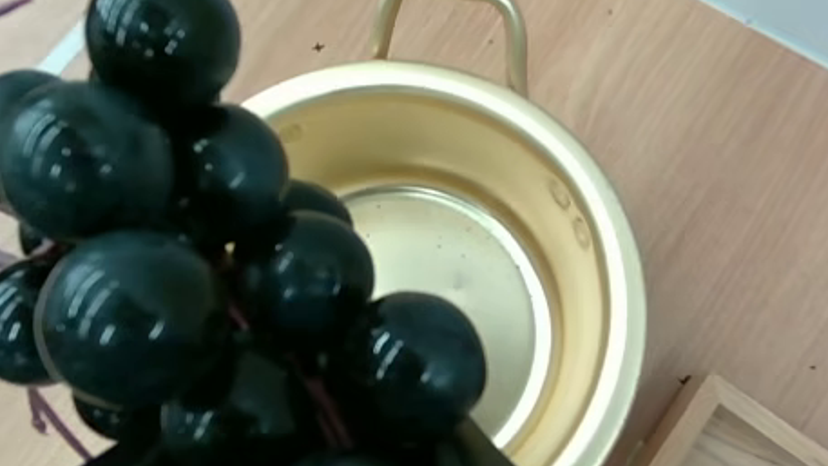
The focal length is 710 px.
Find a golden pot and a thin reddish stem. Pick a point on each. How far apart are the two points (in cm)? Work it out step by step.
Golden pot: at (486, 156), depth: about 23.7 cm
Thin reddish stem: at (6, 8), depth: about 34.8 cm
Offset across the image: about 24.2 cm
Depth offset = 34.8 - 23.7 = 11.1 cm
Total distance = sqrt(offset across the image^2 + depth offset^2) = sqrt(24.2^2 + 11.1^2) = 26.6 cm
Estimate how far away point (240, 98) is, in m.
0.324
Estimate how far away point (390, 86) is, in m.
0.237
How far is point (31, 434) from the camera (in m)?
0.290
